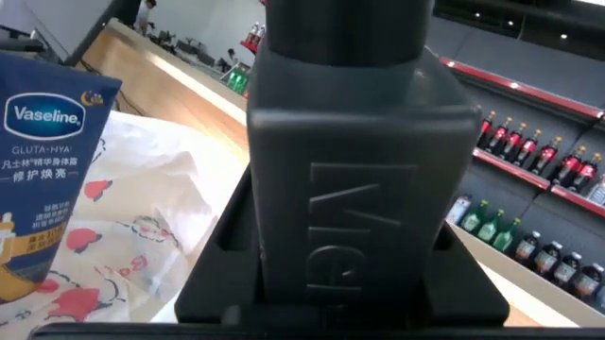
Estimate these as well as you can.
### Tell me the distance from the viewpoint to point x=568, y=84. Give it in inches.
61.1 inches.

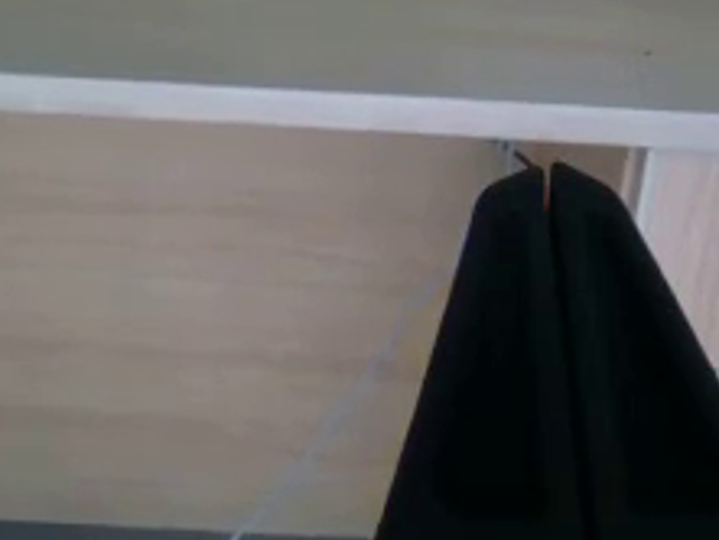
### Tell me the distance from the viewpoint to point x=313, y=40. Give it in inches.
19.3 inches.

